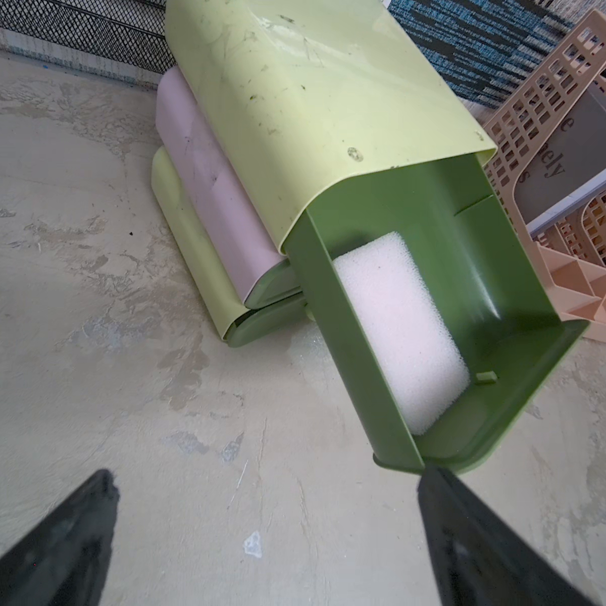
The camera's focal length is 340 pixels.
- claw tip to the sponge at x=423, y=367 distance: 15.3 cm
